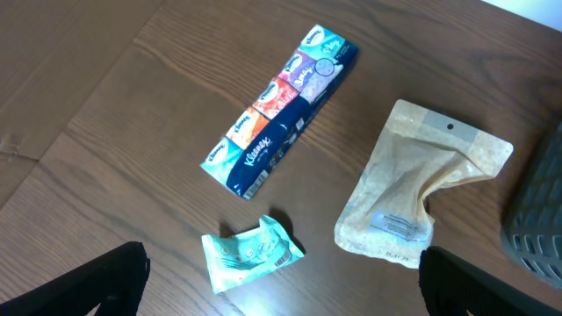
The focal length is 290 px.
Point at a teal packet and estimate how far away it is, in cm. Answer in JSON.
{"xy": [252, 251], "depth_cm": 37.7}
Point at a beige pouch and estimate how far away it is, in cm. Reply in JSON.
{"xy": [421, 190], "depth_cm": 35.0}
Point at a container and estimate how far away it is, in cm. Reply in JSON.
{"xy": [536, 219], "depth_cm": 30.6}
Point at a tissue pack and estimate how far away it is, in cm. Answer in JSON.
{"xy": [281, 111], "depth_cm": 38.2}
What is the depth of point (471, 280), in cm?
6.9
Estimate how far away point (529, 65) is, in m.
0.424
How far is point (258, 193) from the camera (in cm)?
42.2
